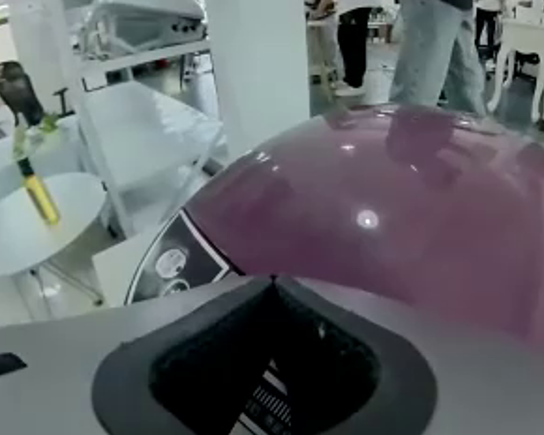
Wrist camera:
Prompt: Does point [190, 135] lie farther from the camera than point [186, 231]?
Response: Yep

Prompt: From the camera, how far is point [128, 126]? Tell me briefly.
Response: Maybe 138 centimeters.

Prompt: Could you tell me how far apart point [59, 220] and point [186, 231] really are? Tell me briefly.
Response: Close to 75 centimeters.

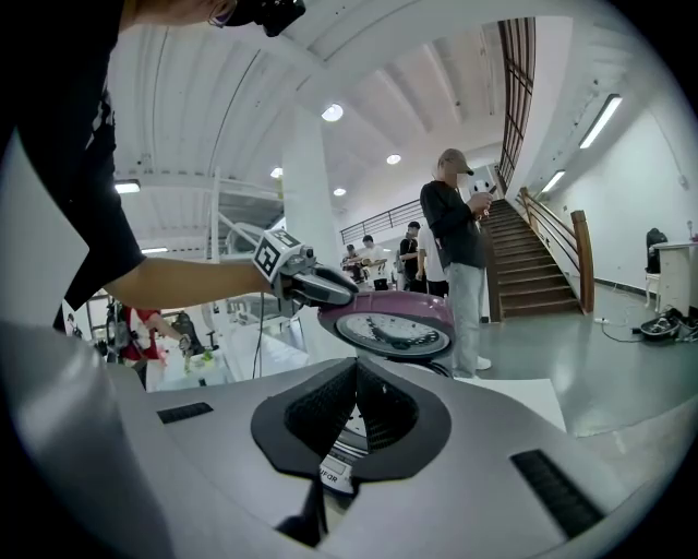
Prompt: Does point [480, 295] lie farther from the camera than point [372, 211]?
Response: Nope

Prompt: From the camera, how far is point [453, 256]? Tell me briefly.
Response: Maybe 92 centimeters.

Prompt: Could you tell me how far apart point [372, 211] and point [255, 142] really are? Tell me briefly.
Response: Close to 578 centimeters.

